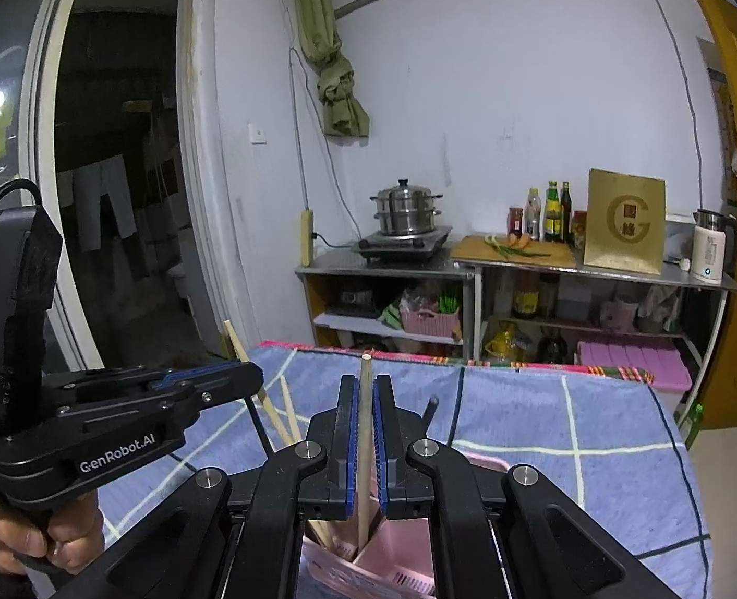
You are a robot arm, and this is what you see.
Input: Say the depth of the point at (341,422).
Output: 0.3 ft
Input: Say the depth of the point at (189,240).
Output: 5.3 ft
Input: Say the depth of the point at (115,294).
Output: 7.6 ft
Input: Say the depth of the point at (395,566).
Output: 0.7 ft
Input: Say the depth of the point at (326,270).
Output: 4.2 ft
